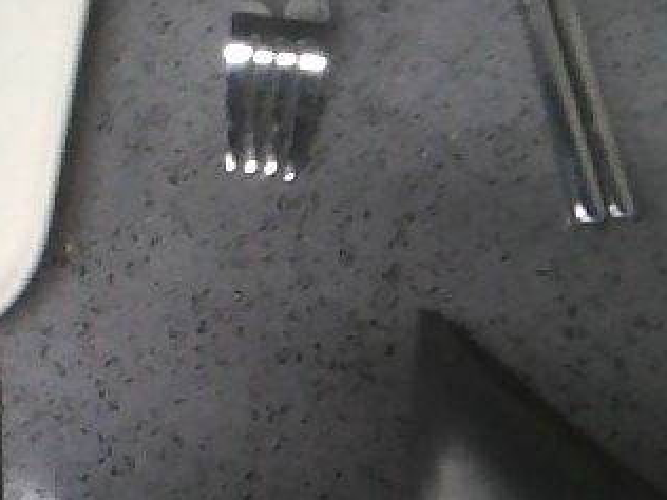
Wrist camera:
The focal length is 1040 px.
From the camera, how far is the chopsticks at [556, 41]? 10.3 inches
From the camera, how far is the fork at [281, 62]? 10.1 inches
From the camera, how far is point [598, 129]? 10.2 inches
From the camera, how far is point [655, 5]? 10.5 inches
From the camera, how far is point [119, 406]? 9.6 inches
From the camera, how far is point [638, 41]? 10.4 inches
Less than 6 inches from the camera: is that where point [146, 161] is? no
